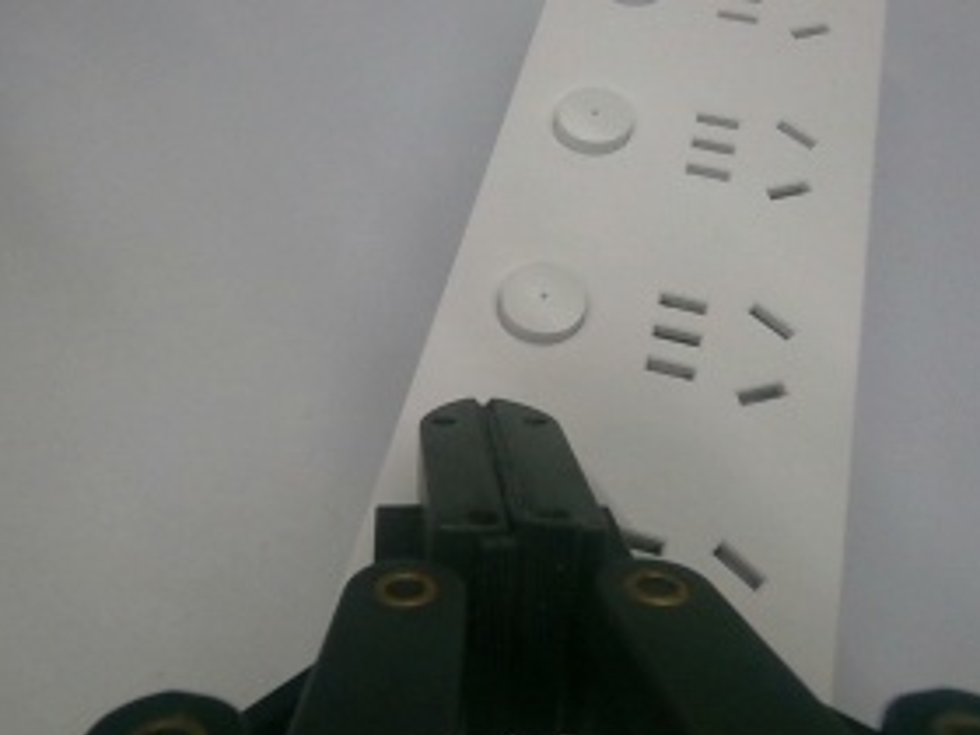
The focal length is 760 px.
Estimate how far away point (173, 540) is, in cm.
14.5
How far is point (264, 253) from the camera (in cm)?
17.4
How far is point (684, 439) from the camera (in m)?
0.116
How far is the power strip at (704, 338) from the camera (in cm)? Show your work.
Real size ≈ 6.8 cm
Opposite edges: (434, 317), (857, 350)
Apparent size = √((857 - 434)² + (350 - 317)²) = 424 px
Depth = focal length × real size / apparent size = 760 × 6.8 / 424 = 12.2 cm
